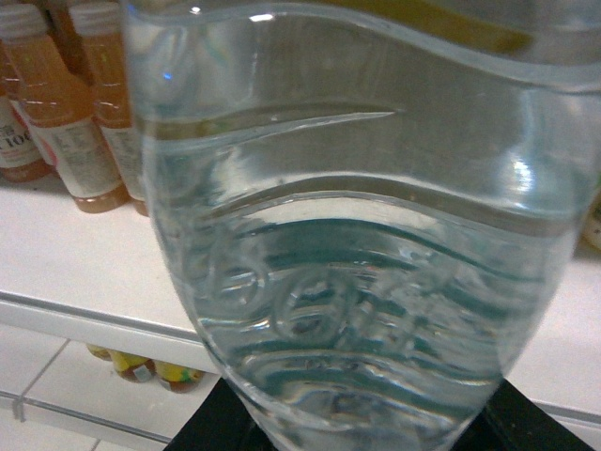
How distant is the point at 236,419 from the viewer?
6.6 centimetres

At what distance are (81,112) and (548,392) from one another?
465 mm

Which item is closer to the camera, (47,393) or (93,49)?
(93,49)

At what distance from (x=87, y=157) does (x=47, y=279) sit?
0.425ft

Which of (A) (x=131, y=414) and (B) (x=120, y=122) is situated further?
(A) (x=131, y=414)

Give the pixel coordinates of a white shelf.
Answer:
[57,262]

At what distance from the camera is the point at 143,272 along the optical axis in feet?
1.174

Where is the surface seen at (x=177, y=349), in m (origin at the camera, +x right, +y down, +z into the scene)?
(-0.107, 0.096, 0.310)

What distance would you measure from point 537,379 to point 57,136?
1.516 feet

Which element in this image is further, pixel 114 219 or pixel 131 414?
pixel 131 414

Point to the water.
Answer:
[358, 236]

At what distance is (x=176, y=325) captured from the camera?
31.0 cm

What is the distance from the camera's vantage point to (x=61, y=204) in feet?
1.471

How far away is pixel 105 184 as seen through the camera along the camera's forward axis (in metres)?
0.417

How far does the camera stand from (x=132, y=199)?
0.445 m

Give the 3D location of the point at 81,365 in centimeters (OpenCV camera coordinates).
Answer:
(-36.7, 21.4, 60.8)

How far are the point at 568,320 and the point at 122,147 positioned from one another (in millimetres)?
412

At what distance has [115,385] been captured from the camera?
578mm

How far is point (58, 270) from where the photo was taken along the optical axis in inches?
14.47
